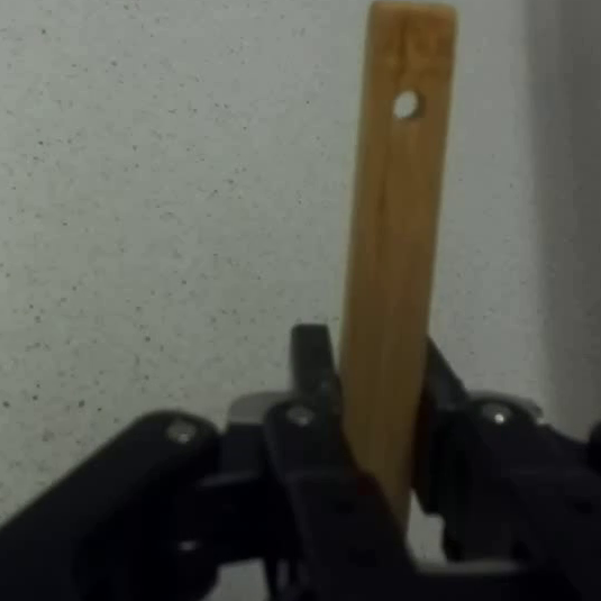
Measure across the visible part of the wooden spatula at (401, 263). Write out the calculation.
True size ≈ 1.4 cm
Edge pixels: (347, 259), (433, 266)
Size in the image = √((433 − 347)² + (266 − 259)²) = 86 px
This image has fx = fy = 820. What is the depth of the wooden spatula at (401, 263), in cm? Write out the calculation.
Distance = focal length × true size / size in the image = 820 × 1.4 / 86 = 13.3 cm
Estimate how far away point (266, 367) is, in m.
0.342
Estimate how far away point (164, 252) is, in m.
0.335
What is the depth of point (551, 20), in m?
0.600
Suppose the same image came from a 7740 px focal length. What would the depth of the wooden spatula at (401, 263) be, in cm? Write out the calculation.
Distance = focal length × true size / size in the image = 7740 × 1.4 / 86 = 126.0 cm
